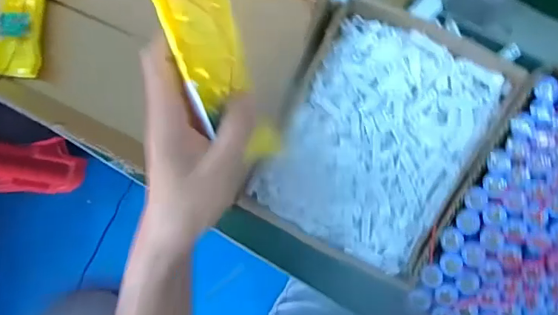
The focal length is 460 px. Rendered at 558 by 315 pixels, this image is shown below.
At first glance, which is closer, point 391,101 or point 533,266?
point 533,266

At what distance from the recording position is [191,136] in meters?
0.30

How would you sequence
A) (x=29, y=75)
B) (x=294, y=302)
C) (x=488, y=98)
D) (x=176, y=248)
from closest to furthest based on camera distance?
(x=176, y=248) < (x=488, y=98) < (x=29, y=75) < (x=294, y=302)

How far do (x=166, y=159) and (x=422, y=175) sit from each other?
23.4 centimetres

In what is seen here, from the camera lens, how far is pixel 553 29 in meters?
0.45

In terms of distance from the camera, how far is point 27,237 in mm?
1405

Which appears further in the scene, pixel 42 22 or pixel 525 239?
pixel 42 22

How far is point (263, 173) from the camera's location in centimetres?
42.1

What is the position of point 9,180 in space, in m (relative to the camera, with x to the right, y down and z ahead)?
(-0.646, 0.054, 1.142)

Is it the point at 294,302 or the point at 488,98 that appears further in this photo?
the point at 294,302

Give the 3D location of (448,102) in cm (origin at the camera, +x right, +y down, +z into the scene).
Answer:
(15.0, -4.9, 40.1)

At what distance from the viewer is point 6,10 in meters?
0.50

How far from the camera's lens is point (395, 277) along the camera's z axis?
37.8 cm

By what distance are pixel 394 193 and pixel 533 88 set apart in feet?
0.47

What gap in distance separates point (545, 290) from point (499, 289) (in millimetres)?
34

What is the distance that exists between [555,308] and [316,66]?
0.27 meters

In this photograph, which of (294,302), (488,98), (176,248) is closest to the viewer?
(176,248)

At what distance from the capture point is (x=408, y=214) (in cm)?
40.1

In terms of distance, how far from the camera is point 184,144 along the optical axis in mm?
294

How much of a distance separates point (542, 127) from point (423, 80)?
0.10 metres

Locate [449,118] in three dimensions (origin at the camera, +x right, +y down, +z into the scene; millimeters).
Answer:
(152, -35, 403)

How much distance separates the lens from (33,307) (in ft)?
4.88

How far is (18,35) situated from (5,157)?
721mm
